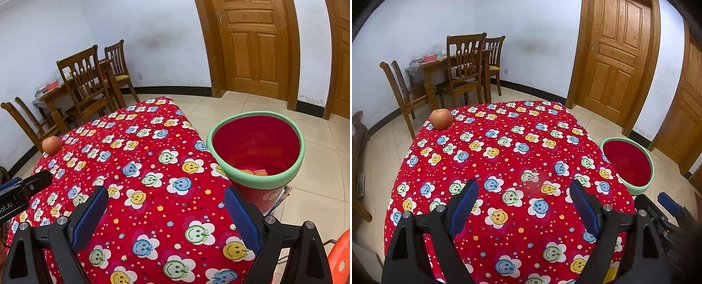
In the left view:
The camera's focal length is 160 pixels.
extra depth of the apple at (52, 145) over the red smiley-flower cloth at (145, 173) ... 5.2 inches
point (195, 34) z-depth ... 54.1 inches
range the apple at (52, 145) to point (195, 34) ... 64.5 inches
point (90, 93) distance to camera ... 47.7 inches
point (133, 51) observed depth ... 76.1 inches
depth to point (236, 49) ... 56.2 inches
